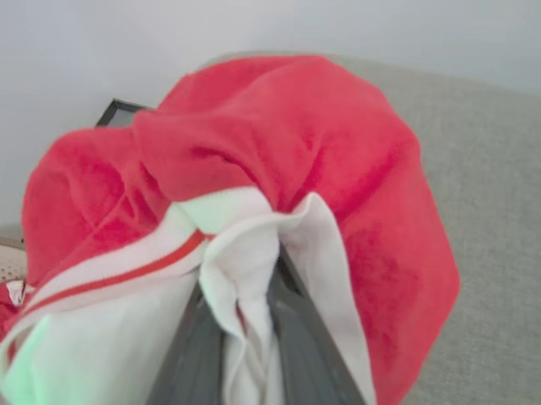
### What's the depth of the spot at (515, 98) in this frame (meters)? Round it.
It's about 0.28m away.

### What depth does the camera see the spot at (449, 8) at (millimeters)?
Somewhere near 368mm.

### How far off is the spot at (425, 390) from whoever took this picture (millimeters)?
The depth is 166mm.

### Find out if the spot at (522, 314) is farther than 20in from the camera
No

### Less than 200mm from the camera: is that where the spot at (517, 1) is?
No

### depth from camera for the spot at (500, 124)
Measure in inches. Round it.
About 10in.

